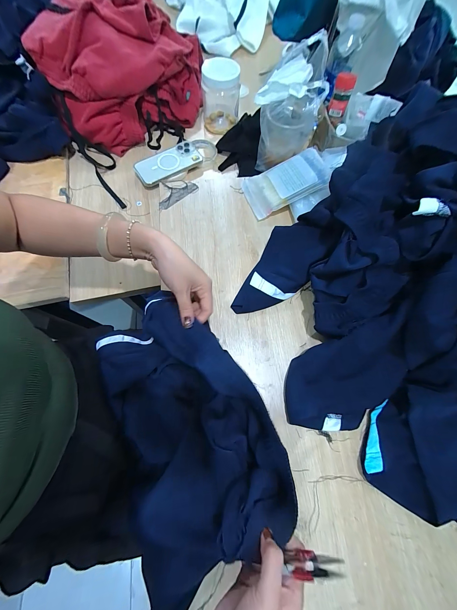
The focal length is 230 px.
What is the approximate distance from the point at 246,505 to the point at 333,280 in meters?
0.332

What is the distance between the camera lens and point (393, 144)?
0.342 meters

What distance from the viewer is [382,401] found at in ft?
1.165

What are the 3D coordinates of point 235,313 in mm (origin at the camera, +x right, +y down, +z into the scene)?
(14, 15, 428)

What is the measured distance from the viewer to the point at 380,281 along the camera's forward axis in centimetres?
33.7

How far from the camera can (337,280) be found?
36.9cm

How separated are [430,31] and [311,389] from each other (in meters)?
0.897

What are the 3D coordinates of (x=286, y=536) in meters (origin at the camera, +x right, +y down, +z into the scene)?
(0.064, 0.259, 0.256)

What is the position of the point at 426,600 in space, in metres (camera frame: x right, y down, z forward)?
(0.265, 0.394, 0.306)

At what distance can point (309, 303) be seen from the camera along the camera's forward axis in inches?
17.35

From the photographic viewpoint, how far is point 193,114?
629 millimetres

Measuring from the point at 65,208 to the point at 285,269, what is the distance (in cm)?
35.5

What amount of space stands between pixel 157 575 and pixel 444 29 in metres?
1.275

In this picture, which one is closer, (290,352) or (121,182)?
(290,352)

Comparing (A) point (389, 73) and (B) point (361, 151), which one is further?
(A) point (389, 73)

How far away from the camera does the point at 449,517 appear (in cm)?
31.3

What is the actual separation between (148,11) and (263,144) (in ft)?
1.306

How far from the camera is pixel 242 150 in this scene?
0.601 metres

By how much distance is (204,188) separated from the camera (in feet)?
1.715

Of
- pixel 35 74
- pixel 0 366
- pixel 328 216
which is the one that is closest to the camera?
pixel 0 366

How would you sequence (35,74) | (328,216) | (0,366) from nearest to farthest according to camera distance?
(0,366)
(328,216)
(35,74)

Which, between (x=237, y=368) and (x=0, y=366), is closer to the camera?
(x=0, y=366)

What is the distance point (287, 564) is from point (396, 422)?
0.242 metres
